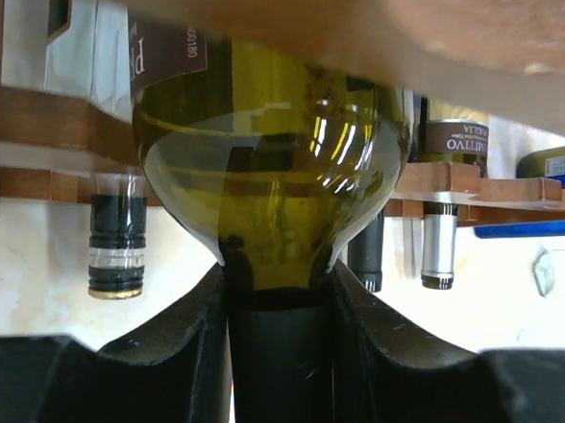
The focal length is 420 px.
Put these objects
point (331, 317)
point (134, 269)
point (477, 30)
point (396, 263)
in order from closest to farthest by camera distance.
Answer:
point (477, 30) → point (331, 317) → point (134, 269) → point (396, 263)

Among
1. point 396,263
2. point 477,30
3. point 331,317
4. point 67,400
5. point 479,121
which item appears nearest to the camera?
point 67,400

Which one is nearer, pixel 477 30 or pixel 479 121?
pixel 477 30

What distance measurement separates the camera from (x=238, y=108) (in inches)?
3.55

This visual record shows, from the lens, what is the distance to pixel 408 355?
6.7 centimetres

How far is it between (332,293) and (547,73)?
0.240 ft

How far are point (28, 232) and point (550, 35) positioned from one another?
0.253 meters

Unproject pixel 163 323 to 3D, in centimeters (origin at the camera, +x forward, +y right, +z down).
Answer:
(8.8, -2.5, 2.4)

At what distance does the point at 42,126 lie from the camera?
0.111m

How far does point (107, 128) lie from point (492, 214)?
0.377 meters

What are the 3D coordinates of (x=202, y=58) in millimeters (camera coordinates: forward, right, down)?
(91, -18, -33)

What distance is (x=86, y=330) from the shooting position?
0.245 metres

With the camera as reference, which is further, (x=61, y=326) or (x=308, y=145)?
(x=61, y=326)

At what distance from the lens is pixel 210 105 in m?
0.091

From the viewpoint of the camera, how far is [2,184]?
207 mm

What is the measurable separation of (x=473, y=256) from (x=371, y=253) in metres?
0.207

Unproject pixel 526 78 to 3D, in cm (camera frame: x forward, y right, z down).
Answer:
(7.4, 4.4, -2.4)

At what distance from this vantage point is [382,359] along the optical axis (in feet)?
0.217

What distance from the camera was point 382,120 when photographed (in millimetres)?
99

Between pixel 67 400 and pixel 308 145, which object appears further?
pixel 308 145

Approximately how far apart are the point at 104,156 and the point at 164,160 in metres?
0.034

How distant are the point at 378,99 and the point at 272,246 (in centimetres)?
4.3

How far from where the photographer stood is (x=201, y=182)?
0.098 m
